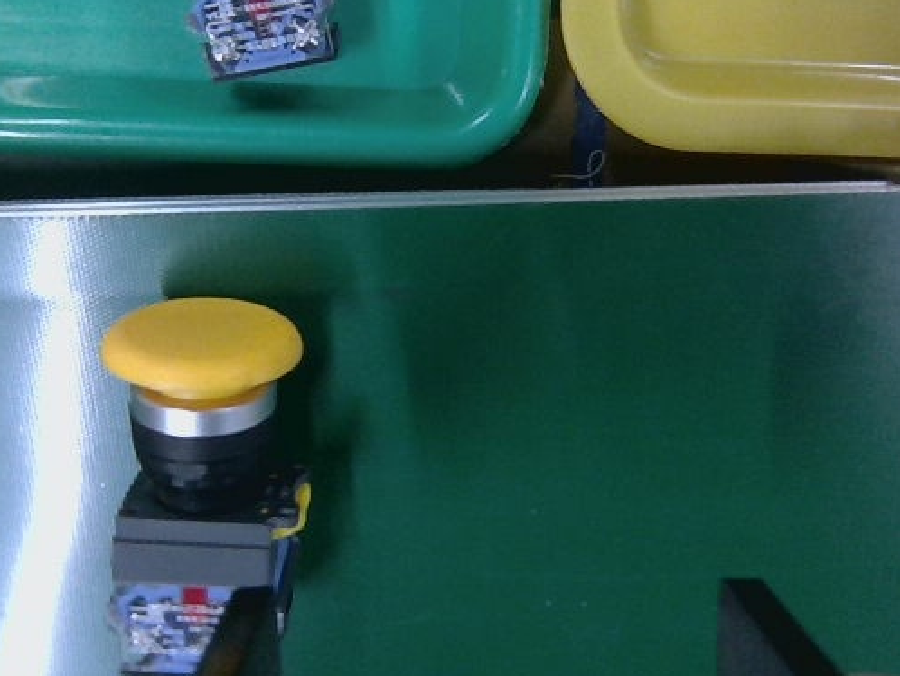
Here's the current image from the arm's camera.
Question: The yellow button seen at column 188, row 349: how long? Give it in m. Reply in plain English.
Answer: At full length, the yellow button seen at column 188, row 349 measures close to 0.039 m.

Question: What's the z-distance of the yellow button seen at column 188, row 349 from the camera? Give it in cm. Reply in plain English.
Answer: Measured from the camera, the yellow button seen at column 188, row 349 is 16.6 cm away.

